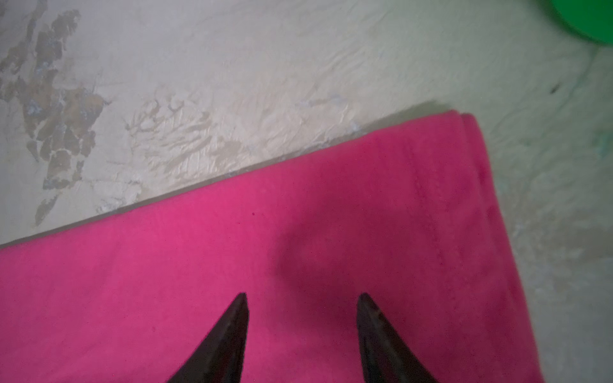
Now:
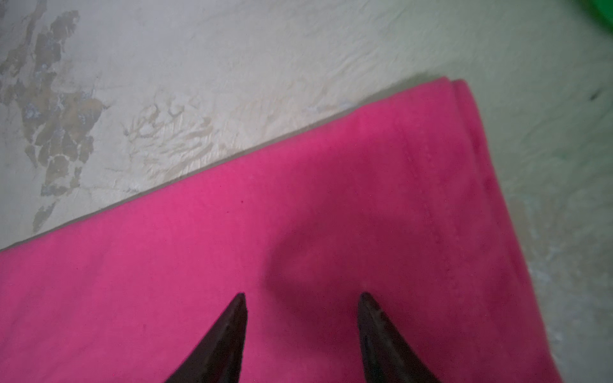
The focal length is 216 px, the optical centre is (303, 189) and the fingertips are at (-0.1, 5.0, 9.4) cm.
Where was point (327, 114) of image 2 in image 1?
[319, 108]
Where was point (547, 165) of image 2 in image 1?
[514, 152]
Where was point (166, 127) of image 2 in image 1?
[167, 121]
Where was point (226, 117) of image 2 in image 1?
[224, 112]
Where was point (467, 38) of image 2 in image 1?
[445, 37]
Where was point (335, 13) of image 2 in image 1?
[326, 15]
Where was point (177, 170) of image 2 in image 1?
[178, 162]
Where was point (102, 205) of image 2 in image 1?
[105, 198]
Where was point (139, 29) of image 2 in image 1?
[139, 28]
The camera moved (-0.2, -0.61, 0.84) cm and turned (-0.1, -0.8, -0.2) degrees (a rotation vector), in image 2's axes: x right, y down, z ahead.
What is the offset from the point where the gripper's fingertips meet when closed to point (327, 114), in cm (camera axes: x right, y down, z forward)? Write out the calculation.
Match in image 1: (319, 108)
Lens distortion: small
With the camera's turn undone = (319, 108) rotated by (0.1, 0.8, 0.2) degrees = (322, 108)
Disparity in y = 108 − 114 = -6 px, too small to triangulate
Estimated depth ≈ 11.0 cm
Right of the camera ≈ 1.2 cm
Down from the camera ≈ -3.6 cm
Offset = (right, down, depth) − fingertips = (1.2, -3.6, 11.0) − (-0.1, 5.0, 9.4) = (1.3, -8.6, 1.6) cm
Between the fingers? no
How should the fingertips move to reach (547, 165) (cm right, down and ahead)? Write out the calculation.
Match in image 1: (514, 152)
Lens distortion: small
With the camera's turn undone = (514, 152) rotated by (0.1, 0.8, 0.2) degrees = (520, 152)
Disparity in x = 520 − 547 = -27 px
Pixels from centre = 520 − 303 = 217 px
Depth = (focal length × move right − pixels from centre × move ahead) / disparity = (216 × (-0.2) − 217 × 0.84) / (-27) = (-43.2 − 182.28) / (-27) = -225.48 / (-27) = 8.4 cm
Right of the camera = (x − centre x) × depth / focal length = (547 − 303) × 8.4 / 216 = 9.5 cm
Down from the camera = (y − centre y) × depth / focal length = (165 − 189) × 8.4 / 216 = -0.9 cm
Offset = (right, down, depth) − fingertips = (9.5, -0.9, 8.4) − (-0.1, 5.0, 9.4) = (9.6, -5.9, -1.0) cm
Between the fingers? no
